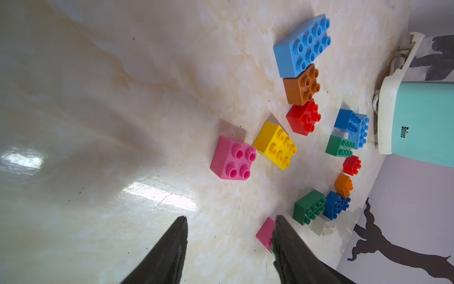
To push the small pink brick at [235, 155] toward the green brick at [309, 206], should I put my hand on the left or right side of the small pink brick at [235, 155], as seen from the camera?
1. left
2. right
1
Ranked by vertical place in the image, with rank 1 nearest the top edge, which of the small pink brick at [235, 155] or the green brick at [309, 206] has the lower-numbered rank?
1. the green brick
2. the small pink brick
2
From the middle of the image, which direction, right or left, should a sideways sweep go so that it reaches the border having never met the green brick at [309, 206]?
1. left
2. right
1
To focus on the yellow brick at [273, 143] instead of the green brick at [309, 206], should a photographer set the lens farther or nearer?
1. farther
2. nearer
2
